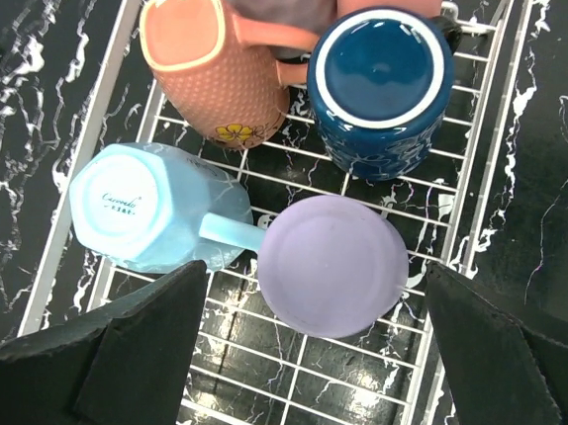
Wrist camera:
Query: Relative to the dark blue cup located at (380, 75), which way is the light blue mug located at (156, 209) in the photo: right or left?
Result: Left
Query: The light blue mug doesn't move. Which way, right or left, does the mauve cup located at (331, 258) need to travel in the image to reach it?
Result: Left
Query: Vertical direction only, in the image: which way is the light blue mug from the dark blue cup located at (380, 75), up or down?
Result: Down
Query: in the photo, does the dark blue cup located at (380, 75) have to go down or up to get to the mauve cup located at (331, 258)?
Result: Down
